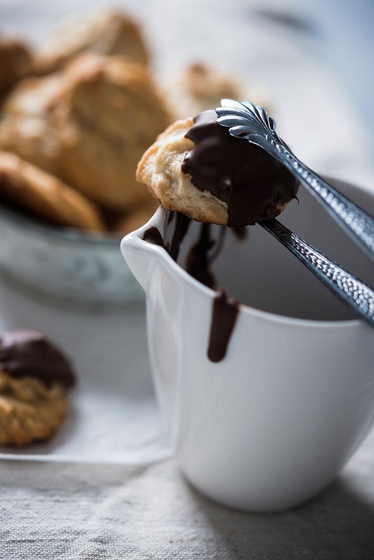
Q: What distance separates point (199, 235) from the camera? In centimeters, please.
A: Point (199, 235) sits about 30.0 centimeters away.
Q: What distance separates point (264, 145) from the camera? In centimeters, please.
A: Point (264, 145) sits about 25.5 centimeters away.
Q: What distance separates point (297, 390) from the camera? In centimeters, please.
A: Point (297, 390) sits about 25.7 centimeters away.
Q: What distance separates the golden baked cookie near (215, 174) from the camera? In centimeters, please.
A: The golden baked cookie near (215, 174) sits about 25.1 centimeters away.
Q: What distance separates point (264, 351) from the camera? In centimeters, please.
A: Point (264, 351) sits about 24.9 centimeters away.
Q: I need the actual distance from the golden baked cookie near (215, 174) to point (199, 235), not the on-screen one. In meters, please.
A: 0.051 meters
